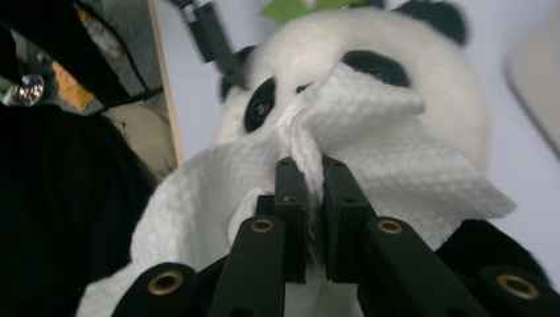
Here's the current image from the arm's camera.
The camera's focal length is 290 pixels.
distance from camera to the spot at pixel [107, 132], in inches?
About 14.2 in.
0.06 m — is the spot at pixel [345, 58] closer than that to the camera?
No
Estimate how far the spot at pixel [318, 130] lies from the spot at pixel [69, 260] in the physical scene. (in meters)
Looks like 0.293 m.
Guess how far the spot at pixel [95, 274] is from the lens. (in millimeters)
Somewhere near 287 mm.
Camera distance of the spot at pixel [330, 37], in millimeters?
It's about 134 mm away.
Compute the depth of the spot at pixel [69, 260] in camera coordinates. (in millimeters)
The depth is 271 mm.
